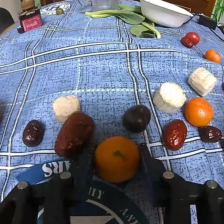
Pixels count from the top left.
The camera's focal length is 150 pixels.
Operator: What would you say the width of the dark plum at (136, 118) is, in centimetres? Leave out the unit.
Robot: 2.7
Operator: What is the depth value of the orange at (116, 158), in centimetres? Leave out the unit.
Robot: 9.7
